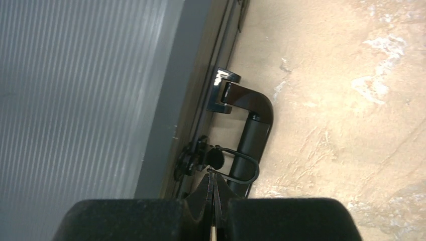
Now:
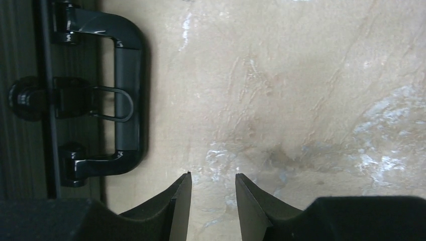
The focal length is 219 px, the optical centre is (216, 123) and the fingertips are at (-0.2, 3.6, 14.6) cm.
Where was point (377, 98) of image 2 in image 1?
[411, 182]
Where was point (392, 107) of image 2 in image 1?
[419, 191]
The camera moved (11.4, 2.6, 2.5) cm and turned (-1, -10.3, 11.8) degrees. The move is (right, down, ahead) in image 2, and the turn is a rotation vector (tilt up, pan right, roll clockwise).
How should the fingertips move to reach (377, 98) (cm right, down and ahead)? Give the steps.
Match in image 1: (411, 182)
Lens distortion: small
Corrected for the turn = (411, 182) rotated by (1, 10.3, -11.8) degrees = (505, 136)
Disparity in x = 505 - 377 = 128 px
Pixels from centre = 505 - 216 = 289 px
Depth = (focal length * move right - pixels from centre * move ahead) / disparity = (219 * 11.4 - 289 * 2.5) / 128 = (2496.6 - 722.5) / 128 = 1774.1 / 128 = 13.9 cm
Right of the camera ≈ 10.4 cm
Down from the camera ≈ -1.6 cm
Offset = (right, down, depth) - fingertips = (10.4, -1.6, 13.9) - (-0.2, 3.6, 14.6) = (10.6, -5.2, -0.7) cm
Between the fingers? no
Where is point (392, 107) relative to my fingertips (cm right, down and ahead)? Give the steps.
Match in image 1: (419, 191)
Lens distortion: small
Corrected for the turn = (419, 191) rotated by (1, 10.3, -11.8) degrees = (519, 145)
Disparity in x = 519 - 392 = 127 px
Pixels from centre = 519 - 216 = 303 px
Depth = (focal length * move right - pixels from centre * move ahead) / disparity = (219 * 11.4 - 303 * 2.5) / 127 = (2496.6 - 757.5) / 127 = 1739.1 / 127 = 13.7 cm
Right of the camera = (x - centre x) * depth / focal length = (392 - 216) * 13.7 / 219 = 11.0 cm
Down from the camera = (y - centre y) * depth / focal length = (107 - 123) * 13.7 / 219 = -1.0 cm
Offset = (right, down, depth) - fingertips = (11.0, -1.0, 13.7) - (-0.2, 3.6, 14.6) = (11.2, -4.6, -0.9) cm
Between the fingers? no
